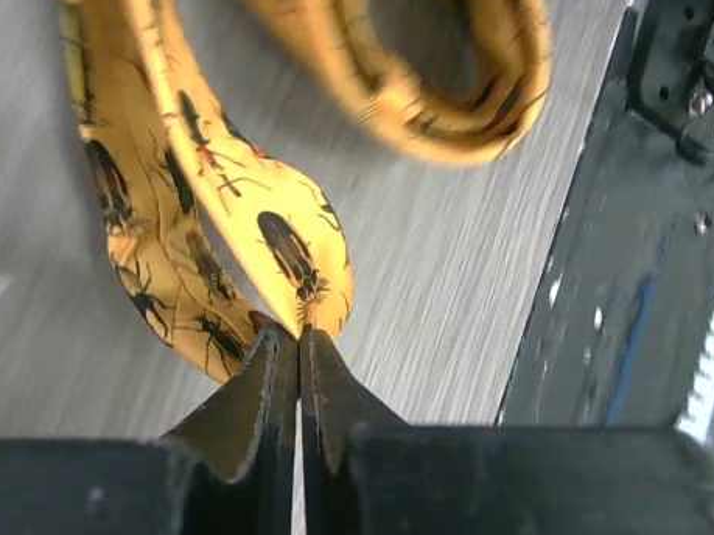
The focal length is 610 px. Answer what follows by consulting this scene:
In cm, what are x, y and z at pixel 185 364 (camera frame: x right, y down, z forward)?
(-5.6, 3.2, 19.6)

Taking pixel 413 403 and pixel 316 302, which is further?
pixel 413 403

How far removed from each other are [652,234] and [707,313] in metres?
0.055

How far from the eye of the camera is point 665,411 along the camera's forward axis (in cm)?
30.0

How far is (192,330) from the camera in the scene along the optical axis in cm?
16.0

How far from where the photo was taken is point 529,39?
0.201m

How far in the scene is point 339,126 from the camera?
218 mm

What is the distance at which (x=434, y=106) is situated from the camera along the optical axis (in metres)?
0.192

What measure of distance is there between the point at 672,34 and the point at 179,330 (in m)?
0.256

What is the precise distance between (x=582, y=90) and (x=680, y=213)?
81 millimetres

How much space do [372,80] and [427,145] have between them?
26 mm

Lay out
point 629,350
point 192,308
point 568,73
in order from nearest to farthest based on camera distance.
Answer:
point 192,308
point 568,73
point 629,350

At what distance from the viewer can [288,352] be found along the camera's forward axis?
0.401 ft

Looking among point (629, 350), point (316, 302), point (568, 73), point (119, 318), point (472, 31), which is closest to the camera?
point (316, 302)

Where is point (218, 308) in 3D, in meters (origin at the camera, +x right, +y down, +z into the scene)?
(-0.037, 0.011, 0.159)

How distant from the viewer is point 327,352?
0.400 feet

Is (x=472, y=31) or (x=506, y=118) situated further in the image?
(x=472, y=31)

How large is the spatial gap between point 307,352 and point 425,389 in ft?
0.416

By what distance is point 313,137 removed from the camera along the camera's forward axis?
213mm

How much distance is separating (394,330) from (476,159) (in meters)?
0.072

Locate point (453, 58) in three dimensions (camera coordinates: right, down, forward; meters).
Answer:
(0.037, -0.081, 0.239)

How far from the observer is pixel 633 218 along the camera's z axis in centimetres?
28.7

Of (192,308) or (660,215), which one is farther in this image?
(660,215)
